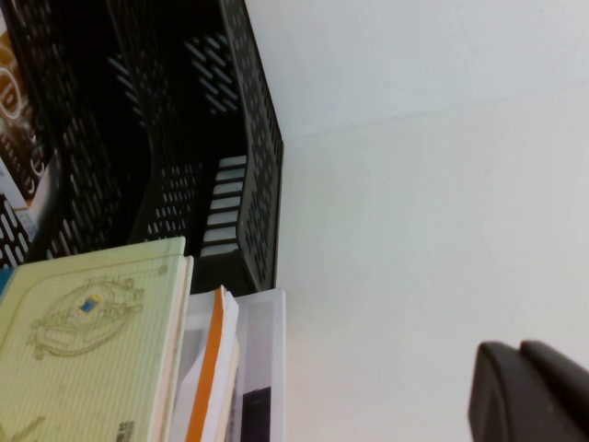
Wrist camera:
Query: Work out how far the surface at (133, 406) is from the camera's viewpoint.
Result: ~261 mm
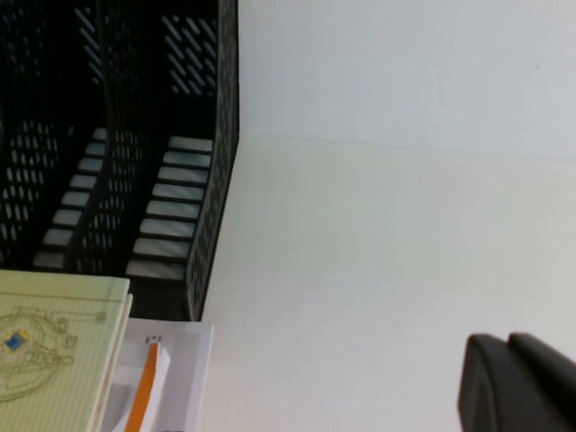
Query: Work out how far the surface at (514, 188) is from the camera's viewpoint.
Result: ~565 mm
